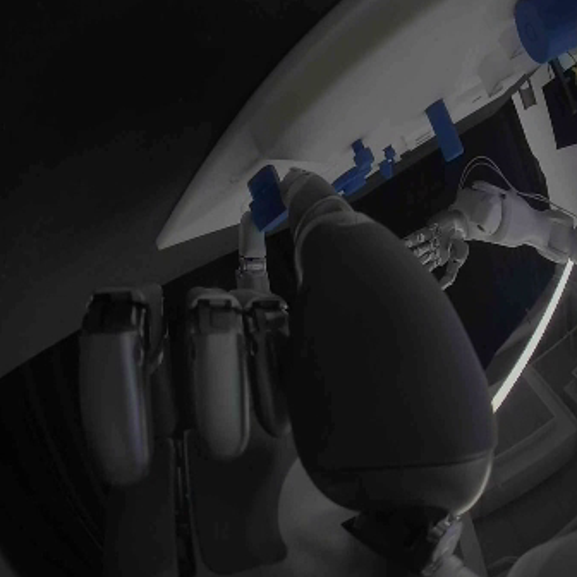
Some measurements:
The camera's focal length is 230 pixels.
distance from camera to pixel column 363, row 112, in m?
0.095
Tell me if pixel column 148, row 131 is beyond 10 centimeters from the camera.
no
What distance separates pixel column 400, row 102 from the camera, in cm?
10.2
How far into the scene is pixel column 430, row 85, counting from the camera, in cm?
9.3
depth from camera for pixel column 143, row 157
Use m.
0.077
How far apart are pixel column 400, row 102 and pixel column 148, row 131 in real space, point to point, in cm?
12.6
